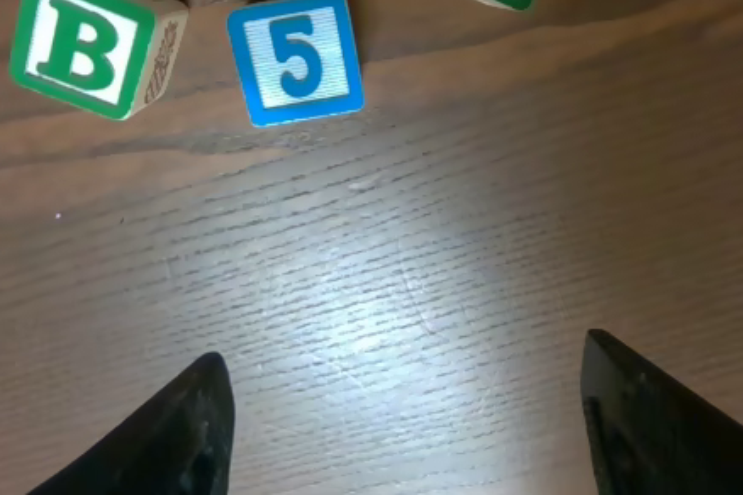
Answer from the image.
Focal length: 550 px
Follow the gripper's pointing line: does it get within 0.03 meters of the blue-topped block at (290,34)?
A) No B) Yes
A
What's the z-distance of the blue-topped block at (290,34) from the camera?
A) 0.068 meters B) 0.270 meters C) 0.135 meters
C
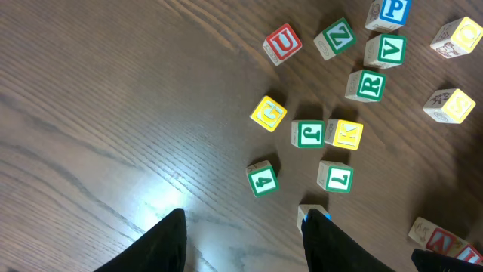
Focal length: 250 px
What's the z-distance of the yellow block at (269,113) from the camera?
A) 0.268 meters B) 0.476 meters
A
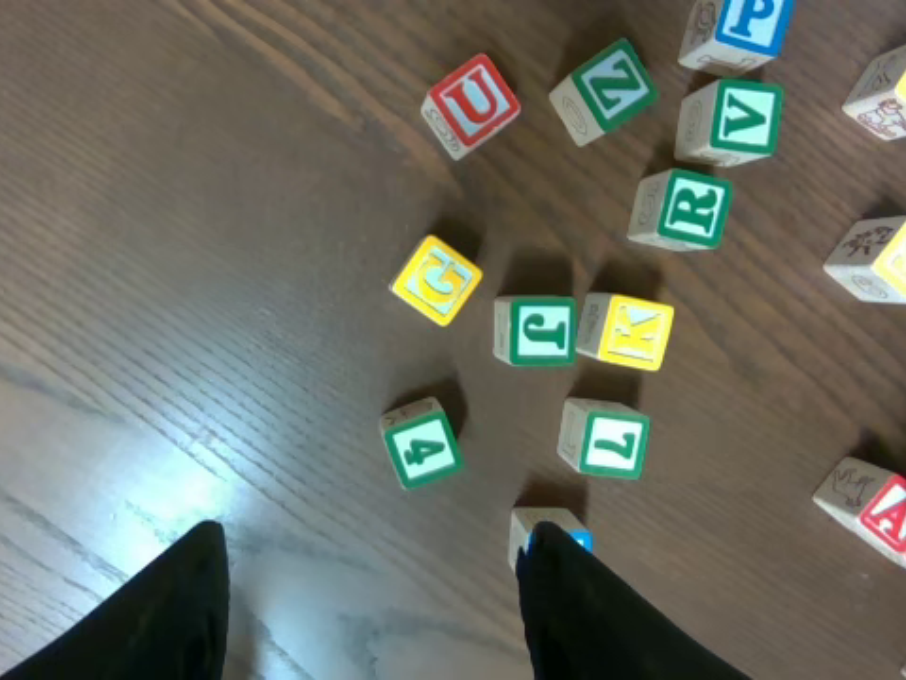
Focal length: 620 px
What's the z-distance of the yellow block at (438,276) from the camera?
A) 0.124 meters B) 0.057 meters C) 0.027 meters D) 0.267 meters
D
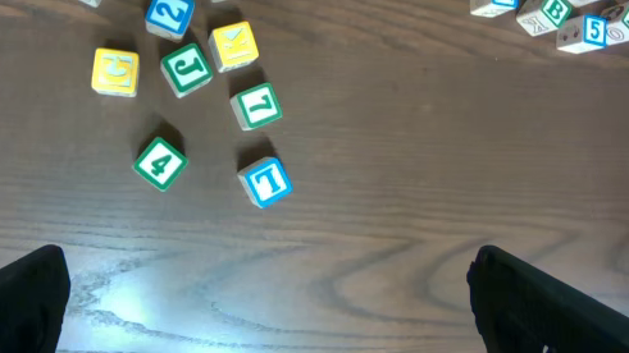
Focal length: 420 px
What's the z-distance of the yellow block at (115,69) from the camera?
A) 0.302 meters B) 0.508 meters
A
